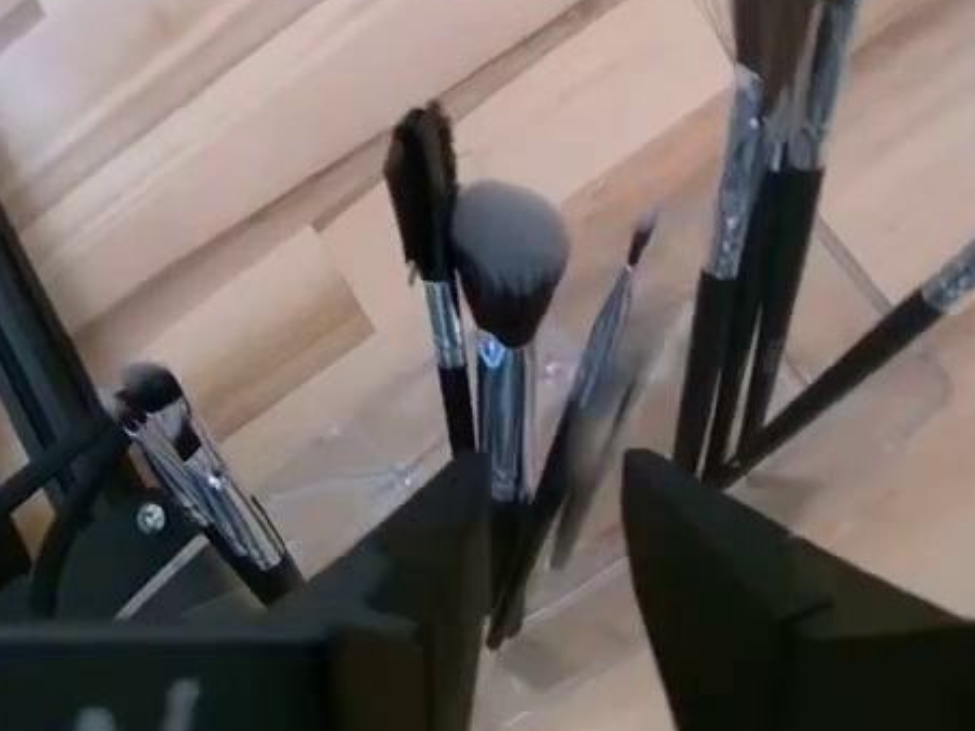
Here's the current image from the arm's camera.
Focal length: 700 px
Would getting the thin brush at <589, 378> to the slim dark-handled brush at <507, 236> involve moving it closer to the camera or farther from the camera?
closer

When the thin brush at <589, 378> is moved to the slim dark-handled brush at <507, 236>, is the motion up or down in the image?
up

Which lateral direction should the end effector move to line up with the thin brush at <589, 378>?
right

